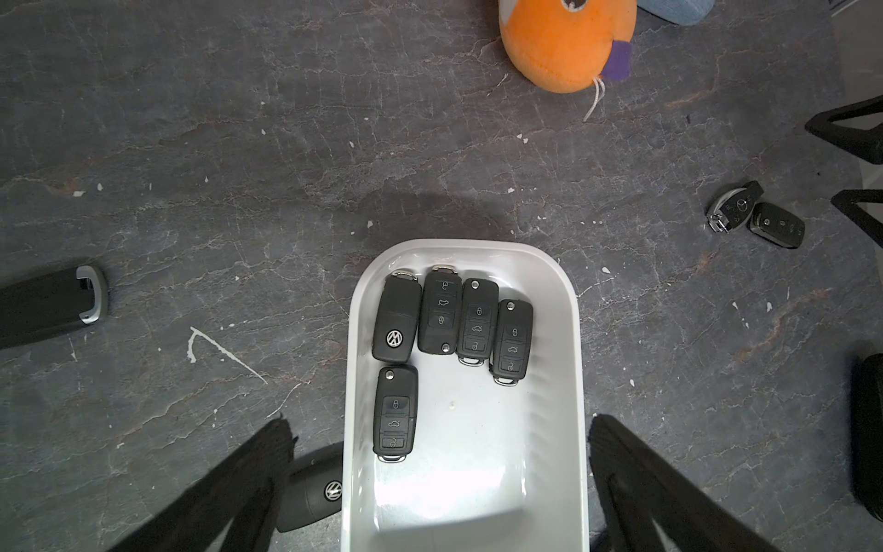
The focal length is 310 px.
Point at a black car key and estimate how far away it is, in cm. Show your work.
Pixel: (397, 378)
Edges: (374, 412), (416, 415)
Span in the image = sqrt((416 - 374)^2 + (415 - 412)^2) = 42 px
Real span ≈ 3.3 cm
Distance = focal length * real span / span in the image = 310 * 3.3 / 42 = 24.4 cm
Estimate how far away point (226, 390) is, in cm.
23.7
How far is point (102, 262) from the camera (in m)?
0.230
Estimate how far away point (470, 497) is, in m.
0.258
